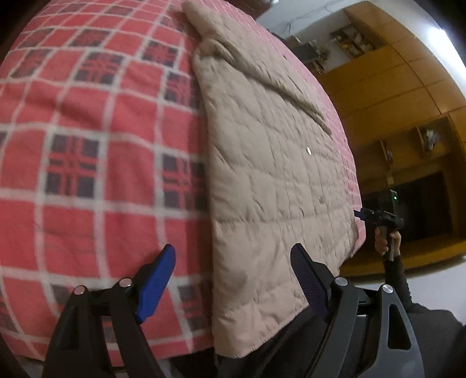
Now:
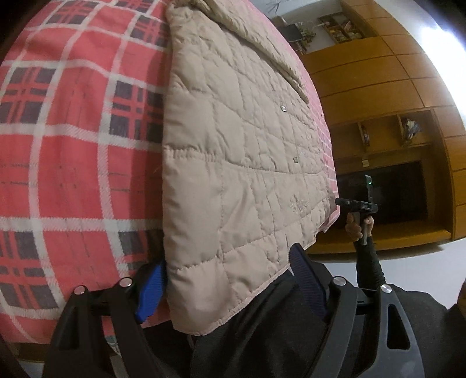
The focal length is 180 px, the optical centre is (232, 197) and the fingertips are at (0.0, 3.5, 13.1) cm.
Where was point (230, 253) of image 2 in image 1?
[263, 295]
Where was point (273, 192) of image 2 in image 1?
[300, 237]
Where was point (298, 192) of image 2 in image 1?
[323, 231]
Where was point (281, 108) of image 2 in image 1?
[307, 150]
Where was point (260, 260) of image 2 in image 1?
[288, 298]
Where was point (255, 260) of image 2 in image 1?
[283, 298]
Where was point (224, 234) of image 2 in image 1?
[259, 282]
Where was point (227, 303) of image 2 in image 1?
[259, 334]
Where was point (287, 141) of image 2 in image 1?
[313, 185]
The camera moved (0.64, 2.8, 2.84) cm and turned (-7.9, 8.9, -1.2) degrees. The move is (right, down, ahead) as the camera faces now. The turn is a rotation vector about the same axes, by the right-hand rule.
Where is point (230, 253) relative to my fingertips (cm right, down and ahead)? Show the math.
Same point in image 1: (263, 295)
Lens distortion: too large to triangulate
Depth by eye ~ 13.0 cm
Right of the camera = (x - centre x) * depth / focal length = (230 - 232) * 13.0 / 180 = -0.1 cm
Down from the camera = (y - centre y) * depth / focal length = (253 - 197) * 13.0 / 180 = 4.0 cm
From the fingertips = (right, down, depth) - fingertips = (-0.1, 4.0, 13.0) - (0.0, 3.5, 13.1) = (-0.1, 0.5, -0.1) cm
Between the fingers? yes
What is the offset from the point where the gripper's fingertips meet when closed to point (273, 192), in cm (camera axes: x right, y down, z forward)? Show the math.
Same point in image 1: (300, 237)
Lens distortion: too large to triangulate
Depth by eye ~ 19.5 cm
Right of the camera = (x - centre x) * depth / focal length = (273 - 232) * 19.5 / 180 = 4.4 cm
Down from the camera = (y - centre y) * depth / focal length = (192 - 197) * 19.5 / 180 = -0.5 cm
From the fingertips = (right, down, depth) - fingertips = (4.4, -0.5, 19.5) - (0.0, 3.5, 13.1) = (4.4, -4.0, 6.4) cm
Between the fingers? no
